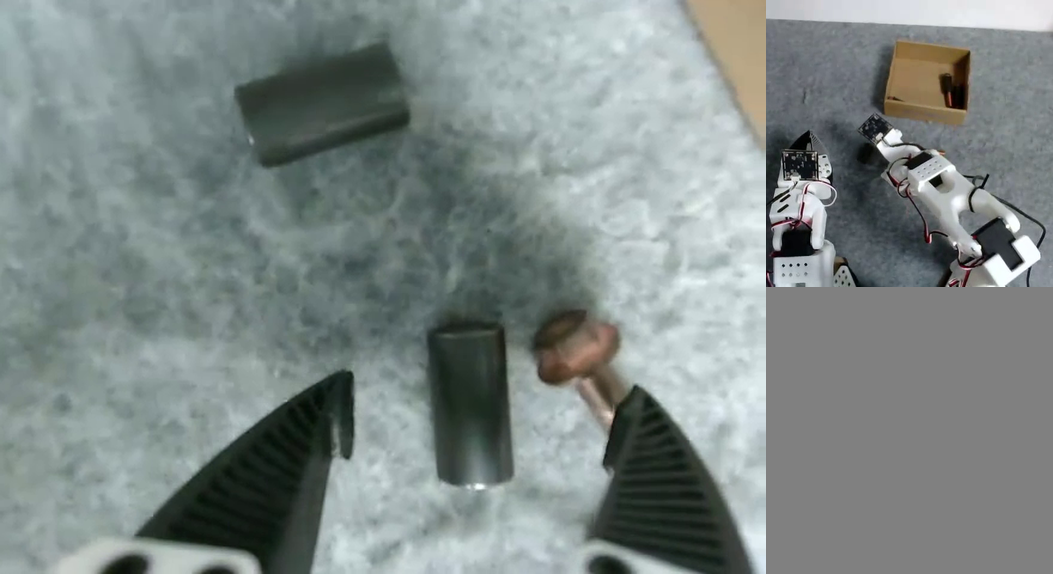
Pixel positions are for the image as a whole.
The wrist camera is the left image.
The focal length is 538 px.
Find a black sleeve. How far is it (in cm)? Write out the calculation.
Location: (469, 403)
Endpoints: (431, 406), (509, 401)
Apparent size = √((509 − 431)² + (406 − 401)²) = 78 px
Real size ≈ 1.7 cm
Depth = focal length × real size / apparent size = 538 × 1.7 / 78 = 11.7 cm
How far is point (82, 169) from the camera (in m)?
0.122
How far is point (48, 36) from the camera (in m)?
0.120
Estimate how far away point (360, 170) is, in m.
0.127
